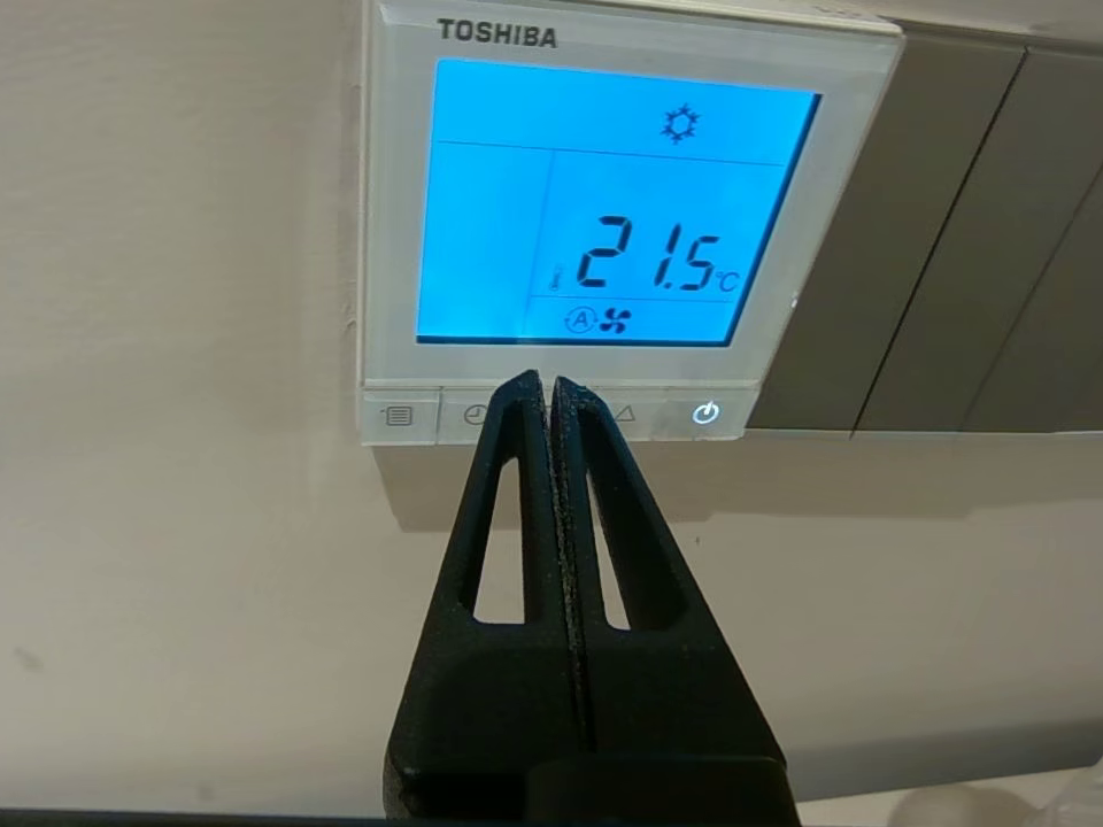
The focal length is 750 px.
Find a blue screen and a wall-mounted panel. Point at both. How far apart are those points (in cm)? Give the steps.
Blue screen: at (611, 208), depth ≈ 13.1 cm
Wall-mounted panel: at (604, 41), depth ≈ 11.3 cm
Gap in the image plane ≈ 2.1 cm
Depth gap = 13.1 − 11.3 = 1.8 cm
Straight-line distance = √(gap in the image plane² + depth gap²) = √(2.1² + 1.8²) = 2.8 cm
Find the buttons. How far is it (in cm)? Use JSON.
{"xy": [398, 415], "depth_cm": 14.9}
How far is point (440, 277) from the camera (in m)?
0.133
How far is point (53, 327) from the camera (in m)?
0.147
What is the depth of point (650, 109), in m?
0.121
